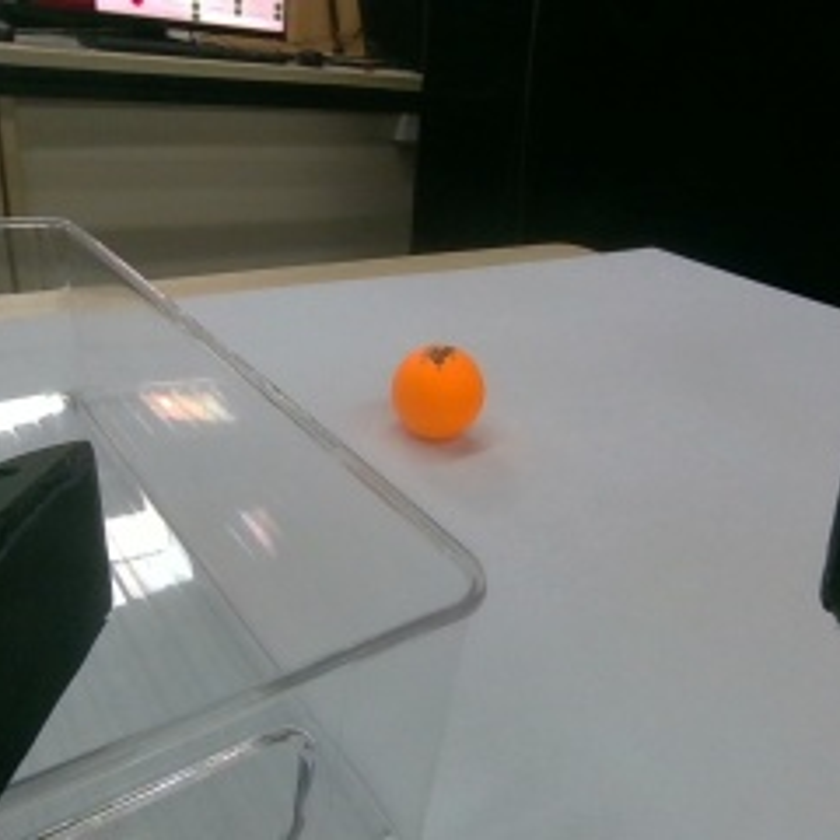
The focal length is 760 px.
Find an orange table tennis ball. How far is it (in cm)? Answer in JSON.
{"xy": [435, 376], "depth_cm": 31.1}
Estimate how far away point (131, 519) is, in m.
0.254
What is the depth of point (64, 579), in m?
0.076
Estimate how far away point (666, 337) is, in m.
0.495
